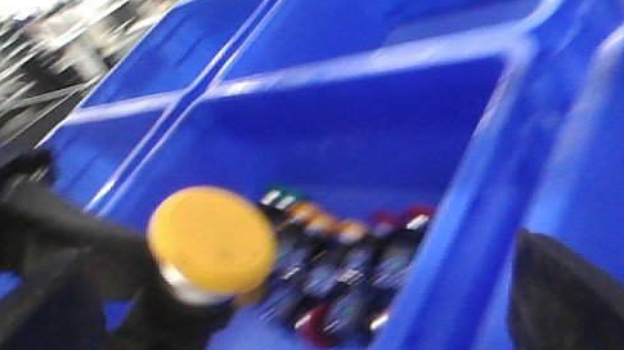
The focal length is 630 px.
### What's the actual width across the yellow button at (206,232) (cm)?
3.9 cm or so.

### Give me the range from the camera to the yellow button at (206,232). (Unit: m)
Approximately 0.191 m.

